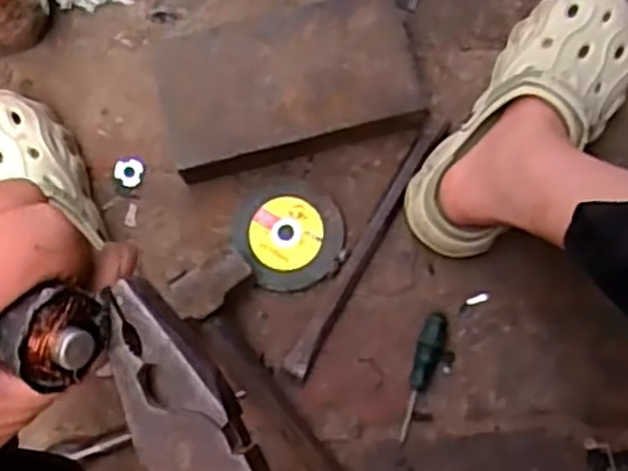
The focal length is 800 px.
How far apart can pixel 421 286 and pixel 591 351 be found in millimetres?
164

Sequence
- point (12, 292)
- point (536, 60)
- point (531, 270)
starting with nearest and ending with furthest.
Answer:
point (12, 292)
point (536, 60)
point (531, 270)

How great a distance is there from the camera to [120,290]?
21.5cm

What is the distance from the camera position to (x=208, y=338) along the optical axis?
26.29 inches

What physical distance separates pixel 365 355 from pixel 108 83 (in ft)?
1.155

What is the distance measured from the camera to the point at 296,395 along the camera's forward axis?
714 millimetres

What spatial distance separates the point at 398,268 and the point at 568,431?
0.207m

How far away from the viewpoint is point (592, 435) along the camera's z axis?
71.5cm

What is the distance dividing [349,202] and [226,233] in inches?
4.59

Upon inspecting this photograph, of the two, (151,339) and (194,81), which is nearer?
(151,339)

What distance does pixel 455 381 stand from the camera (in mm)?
717

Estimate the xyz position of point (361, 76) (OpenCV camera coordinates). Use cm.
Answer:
(4.0, -13.5, 67.9)

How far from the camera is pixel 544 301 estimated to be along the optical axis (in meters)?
0.734

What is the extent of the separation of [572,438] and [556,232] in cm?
23.0

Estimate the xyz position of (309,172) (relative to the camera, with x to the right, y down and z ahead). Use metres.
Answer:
(-0.004, -0.059, 0.742)

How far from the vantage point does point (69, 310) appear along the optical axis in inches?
8.06

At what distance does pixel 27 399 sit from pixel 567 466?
597 mm

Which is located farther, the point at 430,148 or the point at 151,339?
the point at 430,148

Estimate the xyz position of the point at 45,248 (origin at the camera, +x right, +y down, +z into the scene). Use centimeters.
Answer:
(-6.9, 0.3, 20.5)

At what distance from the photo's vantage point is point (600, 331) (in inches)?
28.63

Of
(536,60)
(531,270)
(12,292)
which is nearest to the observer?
(12,292)

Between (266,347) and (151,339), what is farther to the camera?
(266,347)

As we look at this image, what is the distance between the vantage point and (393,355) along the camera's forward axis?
718 mm
